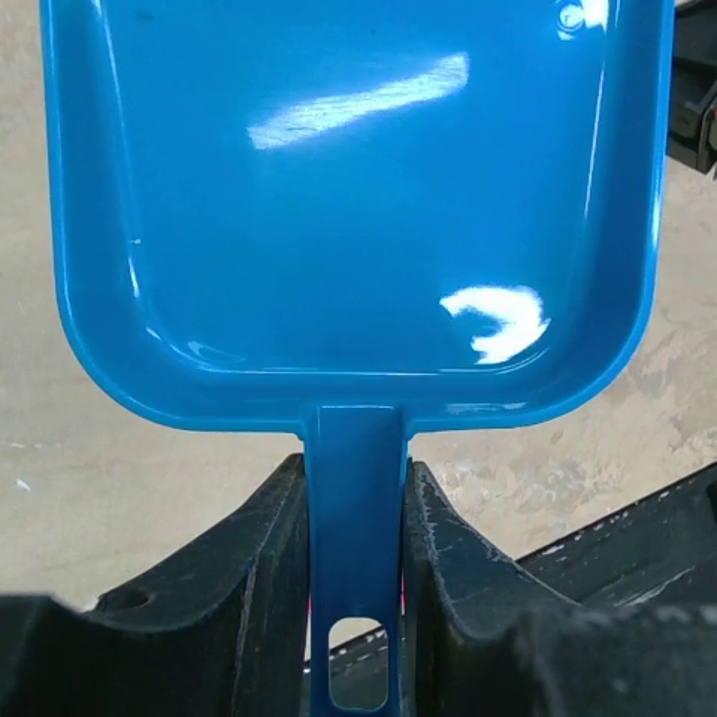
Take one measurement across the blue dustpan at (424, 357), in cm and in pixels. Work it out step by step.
Real size ≈ 10.6 cm
Opposite edges: (78, 357), (628, 357)
Size in the image = 628 - 78 = 550 px
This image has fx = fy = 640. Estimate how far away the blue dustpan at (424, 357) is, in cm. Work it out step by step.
Distance = focal length · real size / size in the image = 640 · 10.6 / 550 = 12.3 cm
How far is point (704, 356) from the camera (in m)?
0.529
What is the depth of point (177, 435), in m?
0.347
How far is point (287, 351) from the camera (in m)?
0.141
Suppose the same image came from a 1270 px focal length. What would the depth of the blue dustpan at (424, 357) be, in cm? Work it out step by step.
Distance = focal length · real size / size in the image = 1270 · 10.6 / 550 = 24.5 cm
